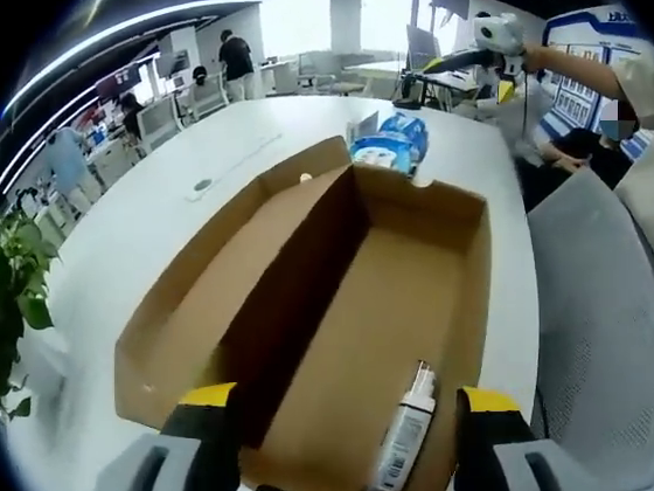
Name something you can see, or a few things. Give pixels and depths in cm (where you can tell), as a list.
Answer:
- shoe box (350, 323): 22.8 cm
- grey mesh chair (602, 323)
- small white pump bottle (403, 440): 12.8 cm

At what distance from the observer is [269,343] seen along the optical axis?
0.183 metres

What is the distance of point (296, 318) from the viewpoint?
21.7 centimetres

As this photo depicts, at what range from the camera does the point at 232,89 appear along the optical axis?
265.8 cm

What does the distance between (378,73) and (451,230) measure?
2.183m

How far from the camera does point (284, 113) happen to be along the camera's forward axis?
2.394 ft

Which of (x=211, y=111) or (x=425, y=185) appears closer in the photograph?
(x=425, y=185)

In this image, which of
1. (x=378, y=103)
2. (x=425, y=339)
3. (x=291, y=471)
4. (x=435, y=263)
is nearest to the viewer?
(x=291, y=471)

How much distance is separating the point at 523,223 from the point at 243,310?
416 mm

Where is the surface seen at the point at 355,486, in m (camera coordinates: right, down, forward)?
(0.017, 0.187, 0.122)

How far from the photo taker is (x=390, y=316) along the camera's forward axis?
228mm

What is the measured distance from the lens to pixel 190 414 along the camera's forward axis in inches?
2.63

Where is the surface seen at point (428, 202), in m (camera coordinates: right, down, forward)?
(0.109, -0.049, 0.250)

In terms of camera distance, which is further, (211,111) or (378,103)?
(211,111)

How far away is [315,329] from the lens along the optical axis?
22.6cm

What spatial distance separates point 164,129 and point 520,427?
2.809m

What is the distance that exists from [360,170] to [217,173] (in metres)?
0.356

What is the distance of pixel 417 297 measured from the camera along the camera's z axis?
0.239 metres
